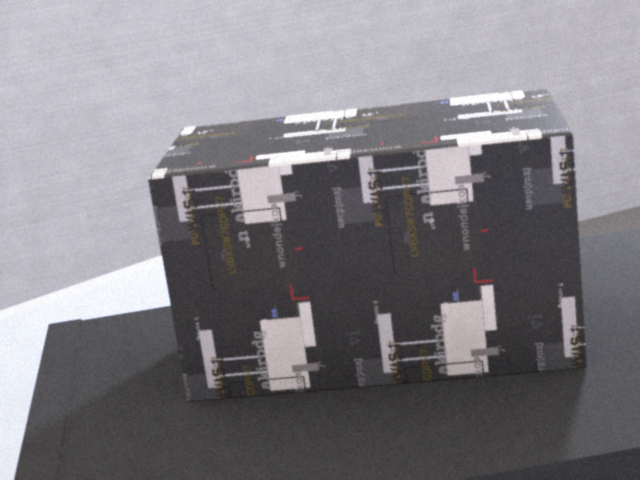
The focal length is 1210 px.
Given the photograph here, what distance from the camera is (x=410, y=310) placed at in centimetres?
36.6

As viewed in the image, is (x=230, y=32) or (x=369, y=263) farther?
(x=230, y=32)

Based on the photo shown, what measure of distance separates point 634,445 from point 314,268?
106 mm

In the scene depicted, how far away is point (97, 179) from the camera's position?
130.28 inches

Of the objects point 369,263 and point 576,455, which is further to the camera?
point 369,263

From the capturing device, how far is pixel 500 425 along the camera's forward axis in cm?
34.3

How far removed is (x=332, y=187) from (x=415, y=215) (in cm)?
2.6

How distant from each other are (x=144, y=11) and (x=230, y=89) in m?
0.326

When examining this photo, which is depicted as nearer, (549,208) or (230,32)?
(549,208)

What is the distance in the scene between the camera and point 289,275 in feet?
1.198

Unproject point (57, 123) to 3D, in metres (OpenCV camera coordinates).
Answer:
(-0.703, -0.312, 3.229)

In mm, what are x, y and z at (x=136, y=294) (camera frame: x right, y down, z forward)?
(-182, 54, 1198)

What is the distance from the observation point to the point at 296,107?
3.467m

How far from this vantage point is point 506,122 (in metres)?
0.365

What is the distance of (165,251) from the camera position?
1.198 ft

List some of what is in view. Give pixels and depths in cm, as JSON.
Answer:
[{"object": "box", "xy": [373, 246], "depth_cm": 36.0}]

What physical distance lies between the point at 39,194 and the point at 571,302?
3020 mm

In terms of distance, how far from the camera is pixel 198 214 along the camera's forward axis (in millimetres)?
361
